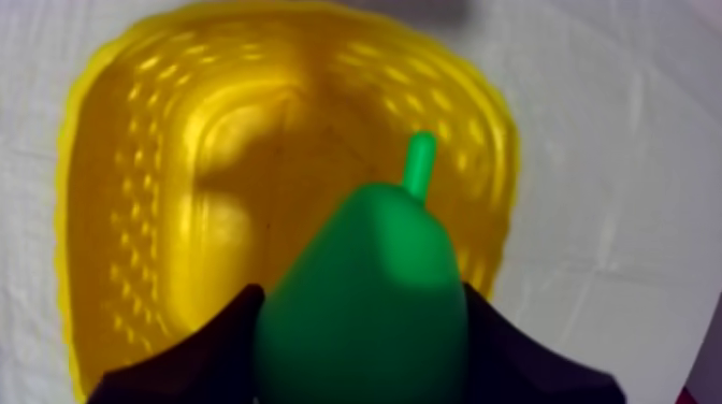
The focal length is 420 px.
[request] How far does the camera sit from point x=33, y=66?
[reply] Approx. 7.6 inches
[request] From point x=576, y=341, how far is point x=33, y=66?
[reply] Approx. 19.4 inches
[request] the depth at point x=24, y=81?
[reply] Approx. 7.6 inches
